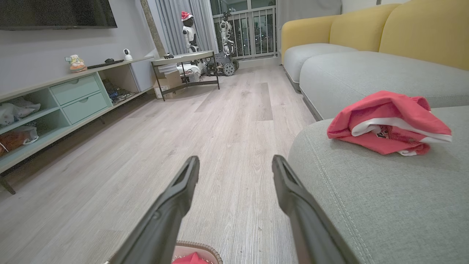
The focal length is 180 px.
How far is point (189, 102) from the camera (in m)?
2.110
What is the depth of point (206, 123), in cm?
152.3
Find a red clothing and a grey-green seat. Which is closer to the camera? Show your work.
Red clothing: pixel (388, 123), depth ≈ 31.6 cm
Grey-green seat: pixel (391, 197), depth ≈ 26.4 cm
Comparison: 26.4 < 31.6
Closer to the camera: grey-green seat
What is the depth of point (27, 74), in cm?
139.3
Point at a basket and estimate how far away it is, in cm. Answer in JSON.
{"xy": [186, 248], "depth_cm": 47.1}
